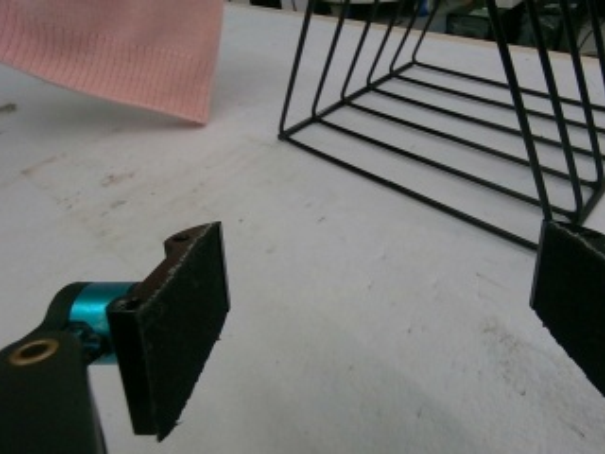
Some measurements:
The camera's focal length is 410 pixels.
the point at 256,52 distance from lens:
44.2 centimetres.
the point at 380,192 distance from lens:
23.0 centimetres.
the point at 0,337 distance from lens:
19.1 centimetres.
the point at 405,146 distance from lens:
26.2 centimetres.
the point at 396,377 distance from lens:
14.8 centimetres.
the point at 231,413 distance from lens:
14.8 centimetres.
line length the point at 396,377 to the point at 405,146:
16.0 centimetres.
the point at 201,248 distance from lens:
9.2 centimetres.
